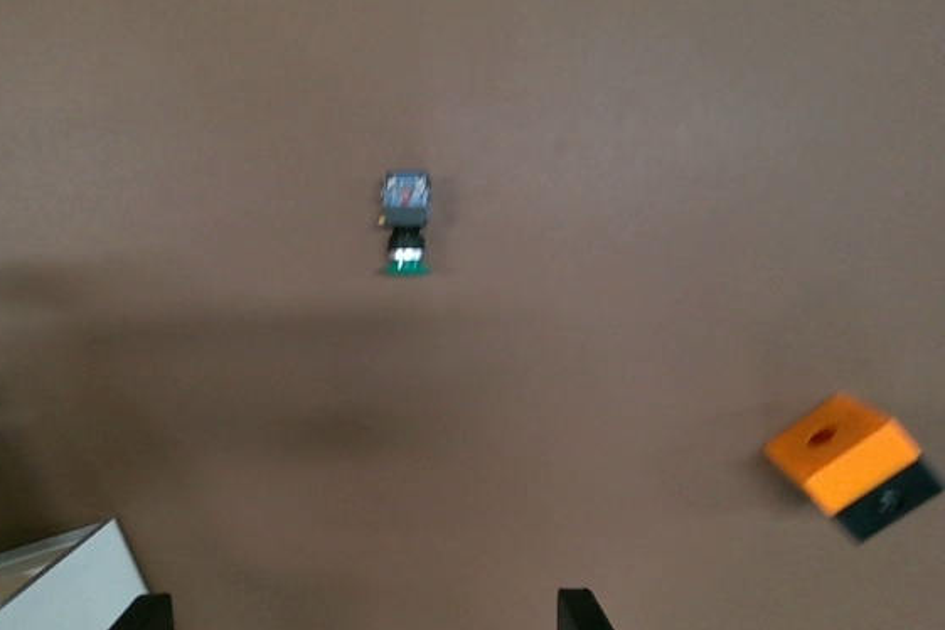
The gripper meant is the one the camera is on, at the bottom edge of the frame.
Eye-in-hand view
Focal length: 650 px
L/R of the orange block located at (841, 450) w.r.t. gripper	Right
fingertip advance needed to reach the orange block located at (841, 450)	29 cm
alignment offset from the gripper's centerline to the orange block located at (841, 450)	32 cm right, 4 cm down
